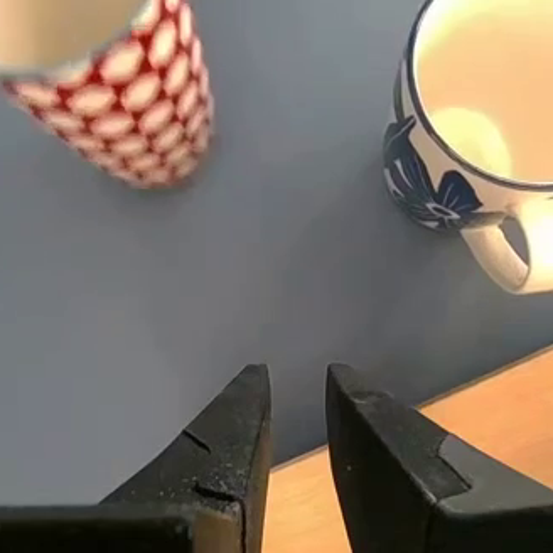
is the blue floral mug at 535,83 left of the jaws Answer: no
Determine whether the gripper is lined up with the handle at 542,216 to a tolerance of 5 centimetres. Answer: no
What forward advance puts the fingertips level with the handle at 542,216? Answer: 3.5 inches
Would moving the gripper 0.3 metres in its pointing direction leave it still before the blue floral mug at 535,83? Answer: no
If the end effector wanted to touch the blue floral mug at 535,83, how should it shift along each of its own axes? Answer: 4.1 inches to the right, 2.4 inches up, 5.7 inches forward
